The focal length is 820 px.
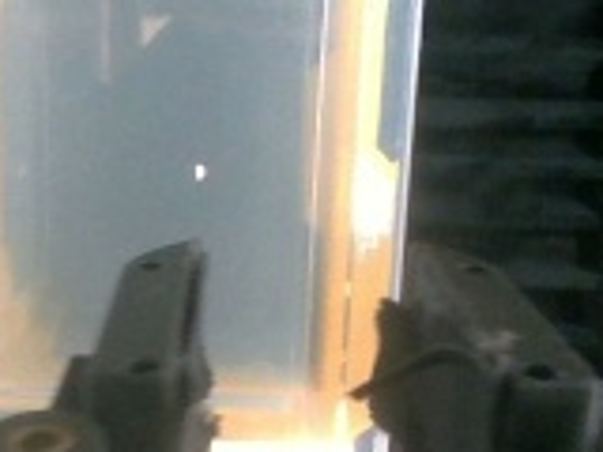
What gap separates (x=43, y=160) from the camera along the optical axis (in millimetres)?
193

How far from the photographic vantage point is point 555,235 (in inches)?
89.71

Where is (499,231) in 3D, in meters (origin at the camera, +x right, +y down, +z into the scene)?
(0.523, 0.018, 2.261)

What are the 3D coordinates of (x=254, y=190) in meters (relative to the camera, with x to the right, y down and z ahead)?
(-0.012, -0.008, 0.199)

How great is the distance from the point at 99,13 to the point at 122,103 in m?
0.021

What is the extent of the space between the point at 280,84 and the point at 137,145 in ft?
0.121

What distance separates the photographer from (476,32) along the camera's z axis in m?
2.163

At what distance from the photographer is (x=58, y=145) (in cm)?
19.3

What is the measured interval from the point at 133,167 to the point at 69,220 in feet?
0.067

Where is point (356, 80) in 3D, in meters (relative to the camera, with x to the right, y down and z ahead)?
(0.012, -0.033, 0.190)

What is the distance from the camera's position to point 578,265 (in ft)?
7.550

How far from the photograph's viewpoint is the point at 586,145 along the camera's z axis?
7.370 feet

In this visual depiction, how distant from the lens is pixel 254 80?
0.196m

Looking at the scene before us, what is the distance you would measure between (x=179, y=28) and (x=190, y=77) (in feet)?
0.038

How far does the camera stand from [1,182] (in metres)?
0.192

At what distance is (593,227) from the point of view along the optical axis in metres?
2.288
